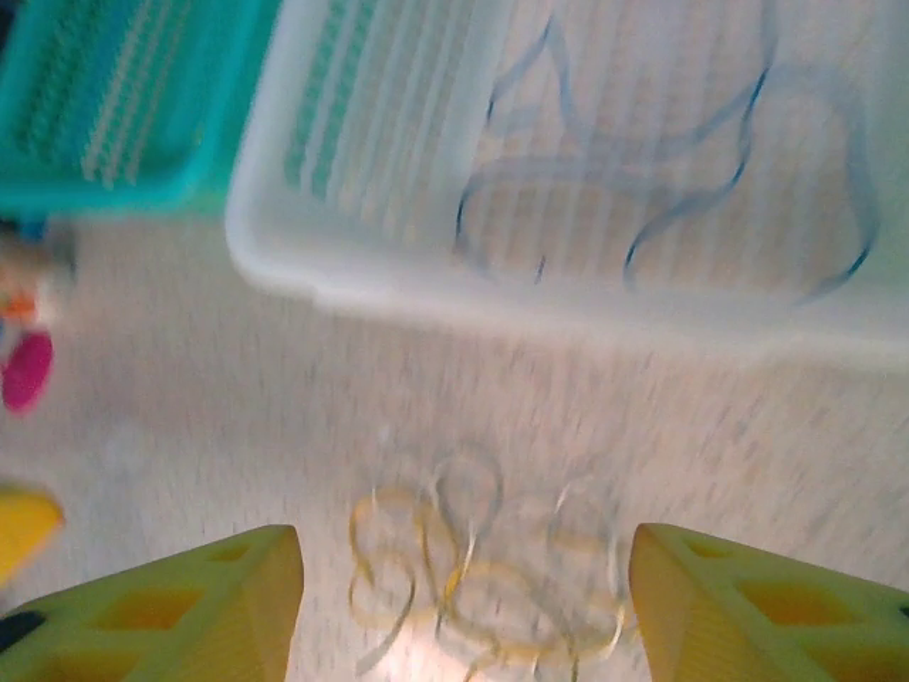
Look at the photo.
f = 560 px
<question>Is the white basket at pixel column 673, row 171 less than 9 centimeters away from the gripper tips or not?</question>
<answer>No</answer>
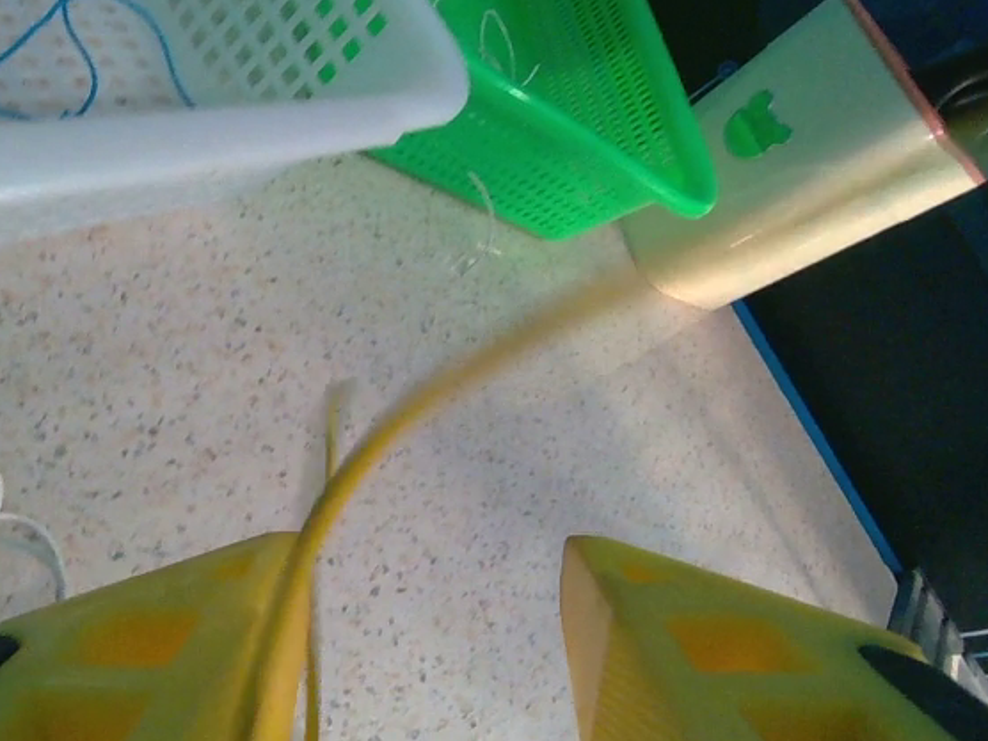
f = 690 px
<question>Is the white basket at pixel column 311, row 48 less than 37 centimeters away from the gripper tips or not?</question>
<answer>Yes</answer>
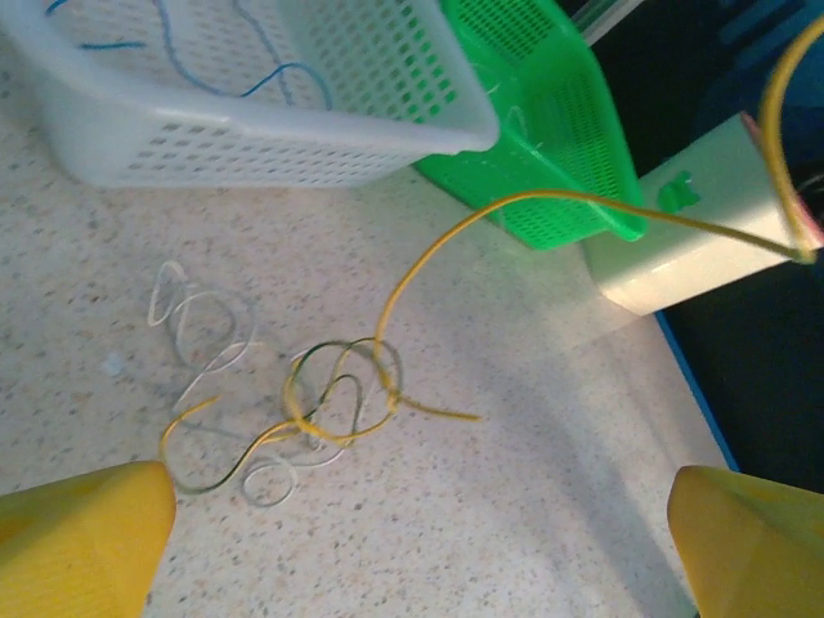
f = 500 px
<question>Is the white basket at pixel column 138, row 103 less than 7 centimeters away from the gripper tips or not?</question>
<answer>No</answer>
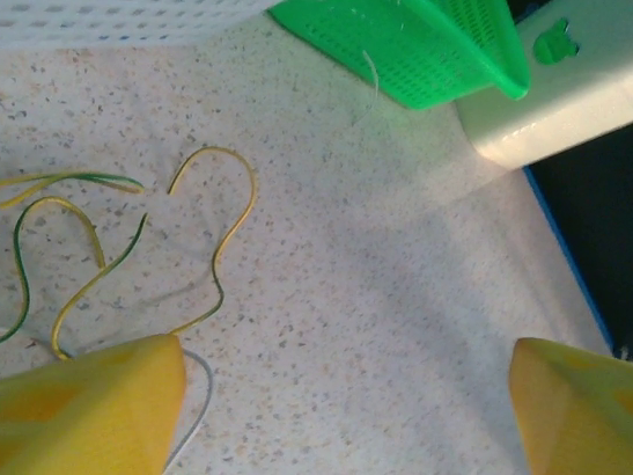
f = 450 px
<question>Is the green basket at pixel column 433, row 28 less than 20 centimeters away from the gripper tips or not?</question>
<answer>No</answer>
